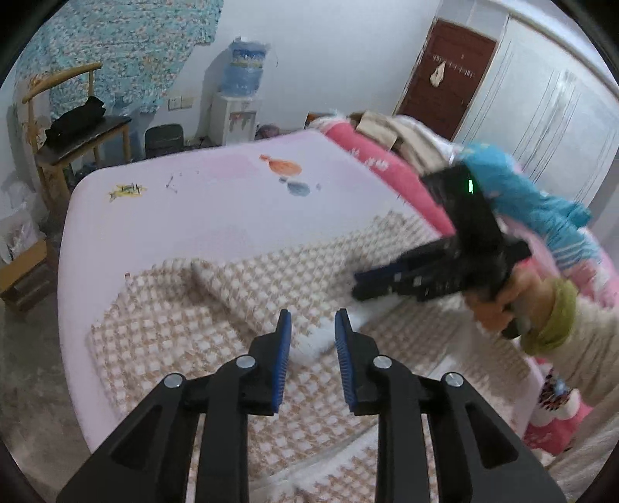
**In this picture, how far from the camera is the surface at x=240, y=68?**
Its depth is about 1041 millimetres.

**How much further away from here is the surface at x=382, y=227 than the surface at x=470, y=185?**
Approximately 171 millimetres.

**Compare the depth of the surface at x=185, y=344 and the surface at x=456, y=128; which is closer to the camera?**
the surface at x=185, y=344

**Would you say the surface at x=368, y=58 or the surface at x=134, y=231 is farther from the camera?**
the surface at x=368, y=58

